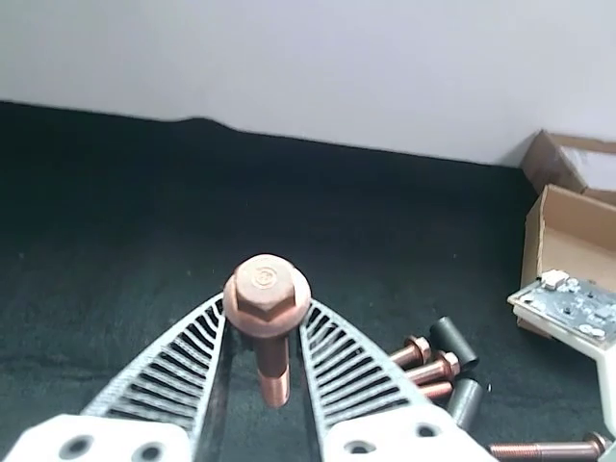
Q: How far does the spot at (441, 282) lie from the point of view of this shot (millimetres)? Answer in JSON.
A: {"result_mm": 374}
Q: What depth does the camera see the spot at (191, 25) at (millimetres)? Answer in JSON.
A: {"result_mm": 412}
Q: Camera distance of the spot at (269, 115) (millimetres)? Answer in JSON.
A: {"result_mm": 478}
